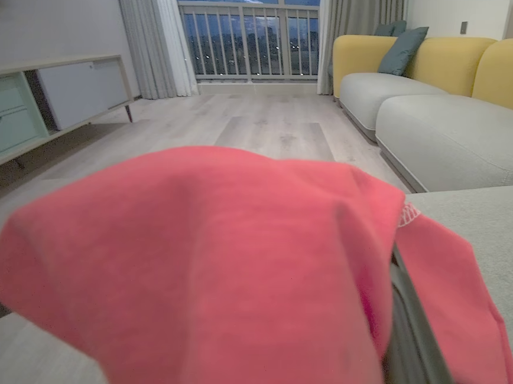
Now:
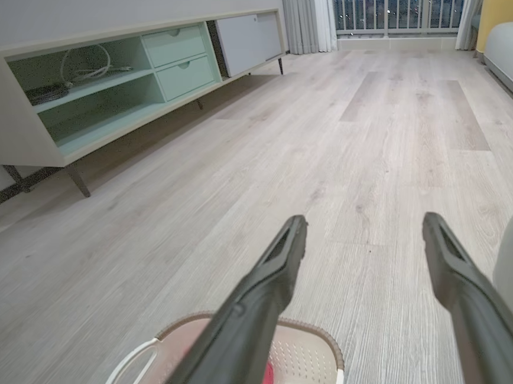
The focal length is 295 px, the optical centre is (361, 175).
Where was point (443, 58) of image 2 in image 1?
[306, 102]
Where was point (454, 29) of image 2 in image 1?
[314, 76]
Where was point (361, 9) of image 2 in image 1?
[220, 54]
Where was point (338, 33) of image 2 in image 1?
[198, 77]
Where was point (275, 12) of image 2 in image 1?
[117, 58]
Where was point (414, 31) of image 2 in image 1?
[277, 77]
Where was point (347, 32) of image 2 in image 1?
[208, 77]
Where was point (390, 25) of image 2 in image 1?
[253, 71]
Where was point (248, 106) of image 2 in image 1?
[84, 162]
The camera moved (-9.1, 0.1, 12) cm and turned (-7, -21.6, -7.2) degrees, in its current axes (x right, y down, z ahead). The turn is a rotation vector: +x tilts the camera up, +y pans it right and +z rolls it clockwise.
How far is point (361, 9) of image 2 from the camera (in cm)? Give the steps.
In image 1: (220, 54)
Lens distortion: small
With the camera's turn undone = (220, 54) rotated by (7, 21.6, 7.2) degrees = (354, 13)
Shift in x = 354 - 361 = -7 px, too small to triangulate
Depth by eye ≈ 376.8 cm
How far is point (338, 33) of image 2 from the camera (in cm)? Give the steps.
In image 1: (198, 77)
Lens distortion: small
With the camera's turn undone = (198, 77) rotated by (7, 21.6, 7.2) degrees = (333, 37)
Shift in x = 333 - 338 = -5 px, too small to triangulate
Depth by eye ≈ 387.6 cm
